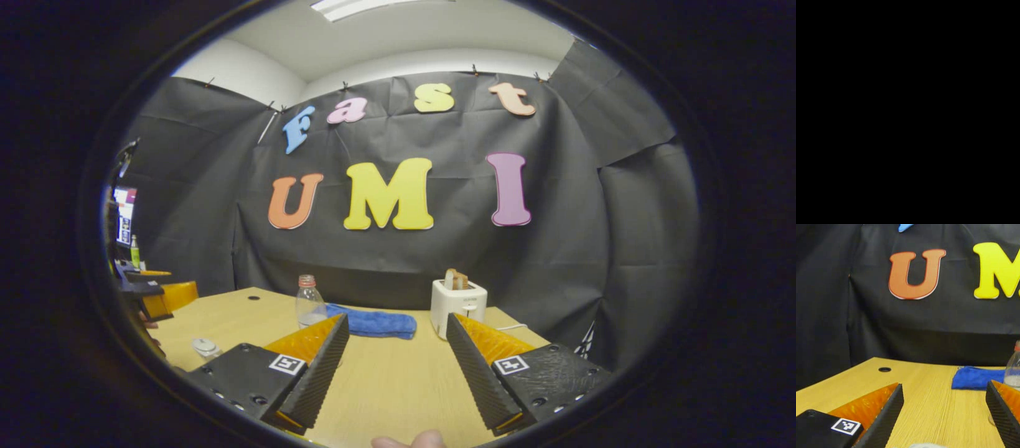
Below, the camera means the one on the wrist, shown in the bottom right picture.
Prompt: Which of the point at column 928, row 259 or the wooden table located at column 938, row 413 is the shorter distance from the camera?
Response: the wooden table located at column 938, row 413

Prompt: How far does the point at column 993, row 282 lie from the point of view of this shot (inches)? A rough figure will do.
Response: 23 inches

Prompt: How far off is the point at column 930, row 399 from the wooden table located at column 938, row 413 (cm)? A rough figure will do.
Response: 7 centimeters

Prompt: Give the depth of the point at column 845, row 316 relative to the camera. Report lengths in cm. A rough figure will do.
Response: 88 centimeters

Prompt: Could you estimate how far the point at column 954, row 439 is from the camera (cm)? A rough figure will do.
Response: 26 centimeters

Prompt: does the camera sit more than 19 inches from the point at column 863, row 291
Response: yes

